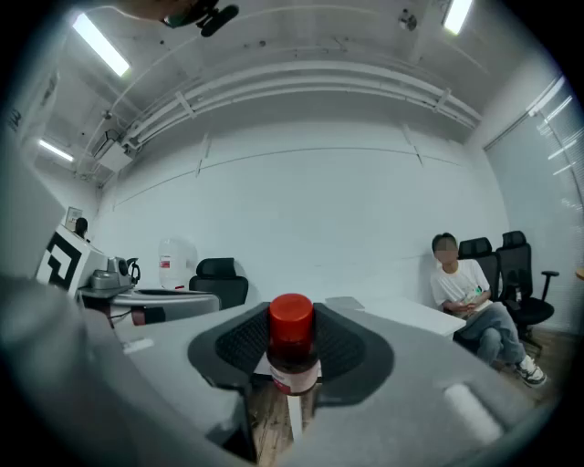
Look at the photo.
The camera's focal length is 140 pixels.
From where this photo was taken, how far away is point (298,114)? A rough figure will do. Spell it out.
One hundred thirty-four centimetres
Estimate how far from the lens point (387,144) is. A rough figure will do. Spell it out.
One hundred seventeen centimetres
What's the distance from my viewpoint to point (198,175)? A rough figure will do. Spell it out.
One hundred twenty-nine centimetres
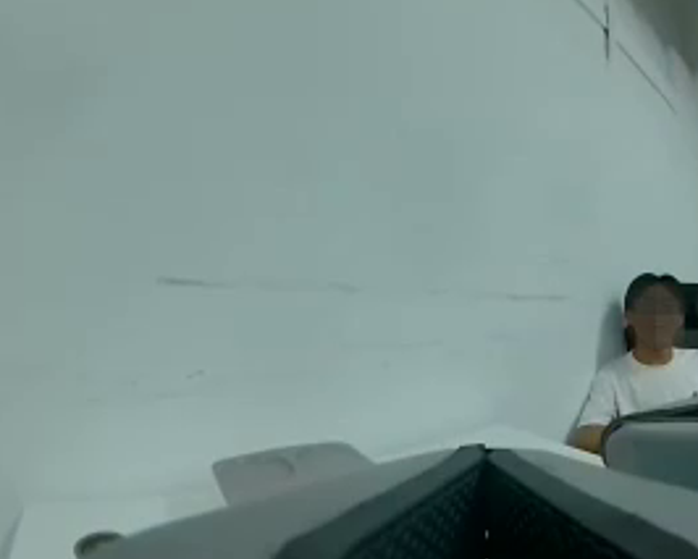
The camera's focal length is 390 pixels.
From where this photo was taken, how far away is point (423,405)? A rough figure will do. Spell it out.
Eighty centimetres
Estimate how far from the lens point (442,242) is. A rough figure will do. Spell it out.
Eighty-one centimetres
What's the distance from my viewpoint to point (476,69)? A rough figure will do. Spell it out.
Eighty-four centimetres
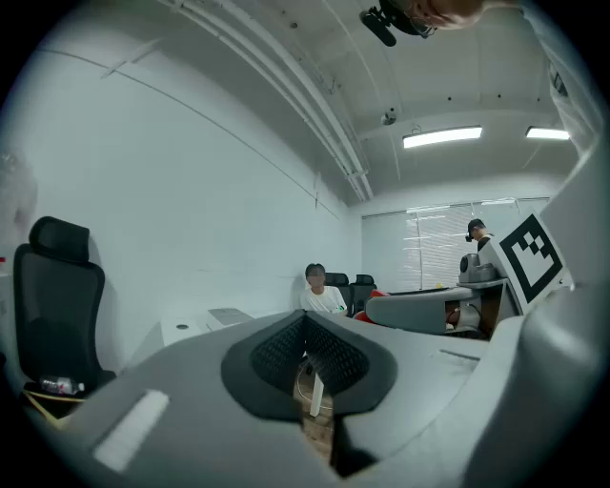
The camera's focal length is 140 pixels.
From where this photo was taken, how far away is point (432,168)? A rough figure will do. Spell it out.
Two hundred thirty centimetres
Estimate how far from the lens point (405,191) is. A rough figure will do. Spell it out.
Two hundred fifty-seven centimetres
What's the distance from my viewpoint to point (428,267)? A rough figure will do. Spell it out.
Two hundred fourteen centimetres
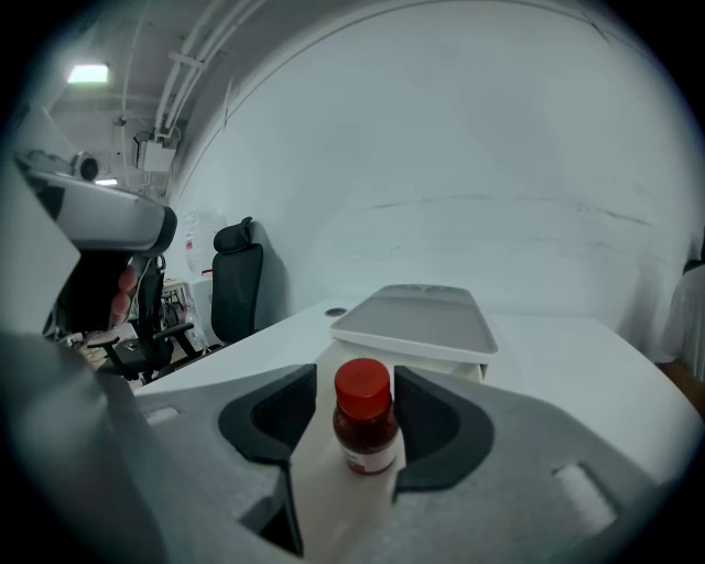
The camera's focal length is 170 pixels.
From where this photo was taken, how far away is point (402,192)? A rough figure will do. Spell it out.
Forty-four centimetres
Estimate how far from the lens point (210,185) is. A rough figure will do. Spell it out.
One hundred three centimetres
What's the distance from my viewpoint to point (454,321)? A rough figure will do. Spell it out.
Twenty-two centimetres
